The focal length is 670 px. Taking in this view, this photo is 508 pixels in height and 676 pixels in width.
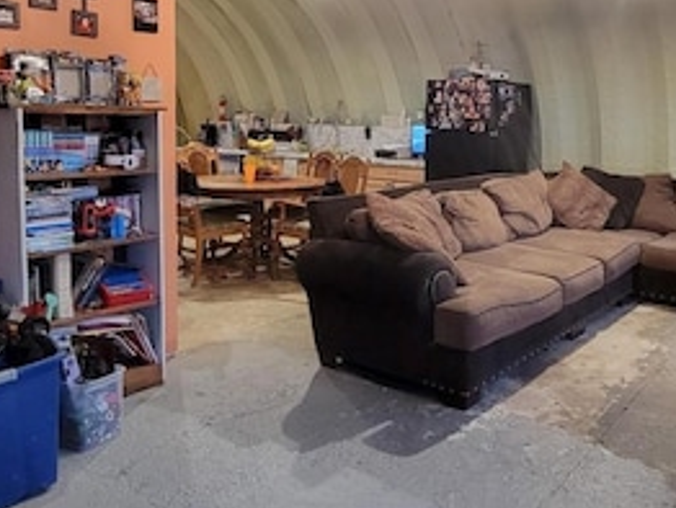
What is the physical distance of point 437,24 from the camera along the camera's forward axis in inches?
246

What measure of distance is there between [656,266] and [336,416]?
278 cm

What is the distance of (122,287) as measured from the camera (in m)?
3.62

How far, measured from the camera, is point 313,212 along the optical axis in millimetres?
3833

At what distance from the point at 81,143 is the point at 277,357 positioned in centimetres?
157

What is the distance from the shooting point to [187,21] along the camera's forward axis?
29.8 ft

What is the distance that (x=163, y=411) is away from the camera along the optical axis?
134 inches

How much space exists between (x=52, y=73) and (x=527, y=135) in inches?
166

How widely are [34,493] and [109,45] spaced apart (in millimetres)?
2079

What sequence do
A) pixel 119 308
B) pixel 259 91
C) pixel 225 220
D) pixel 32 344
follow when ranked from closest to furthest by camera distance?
pixel 32 344, pixel 119 308, pixel 225 220, pixel 259 91

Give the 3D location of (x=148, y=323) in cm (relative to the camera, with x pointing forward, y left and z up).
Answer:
(380, 95, -33)

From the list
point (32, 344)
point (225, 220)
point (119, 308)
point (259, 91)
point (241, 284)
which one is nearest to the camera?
point (32, 344)

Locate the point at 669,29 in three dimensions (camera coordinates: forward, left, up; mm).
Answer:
(4803, -2667, 1799)

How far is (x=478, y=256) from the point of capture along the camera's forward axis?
13.9 ft

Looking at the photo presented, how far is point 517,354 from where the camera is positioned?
3.47 metres

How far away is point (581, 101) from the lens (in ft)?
18.7

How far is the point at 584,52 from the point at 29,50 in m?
4.29

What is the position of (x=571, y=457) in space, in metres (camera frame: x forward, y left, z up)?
(2.77, -0.98, -0.82)

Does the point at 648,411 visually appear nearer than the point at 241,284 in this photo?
Yes

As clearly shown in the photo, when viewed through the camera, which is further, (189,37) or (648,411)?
(189,37)

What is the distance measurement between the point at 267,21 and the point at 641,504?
6.89 metres

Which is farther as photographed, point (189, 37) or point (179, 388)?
point (189, 37)

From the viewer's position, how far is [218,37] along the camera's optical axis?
8893 mm
